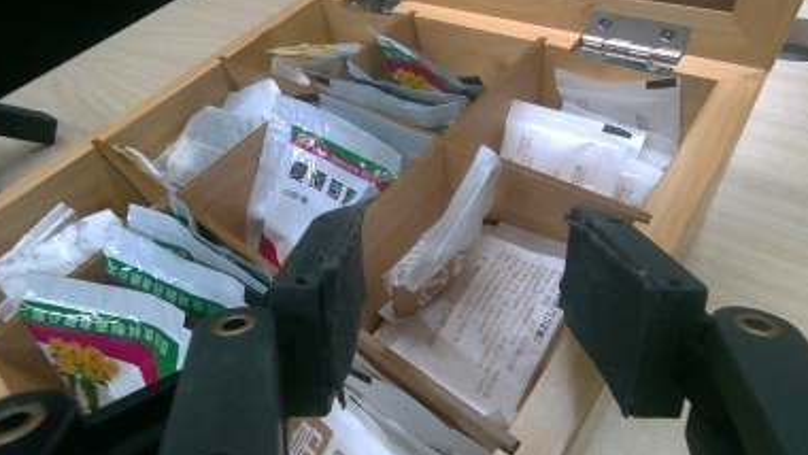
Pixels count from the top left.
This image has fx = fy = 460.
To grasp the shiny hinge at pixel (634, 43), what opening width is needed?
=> 19mm
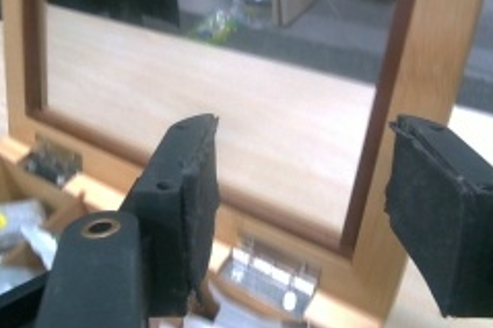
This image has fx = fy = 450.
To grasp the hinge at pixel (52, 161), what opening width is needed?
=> 17mm
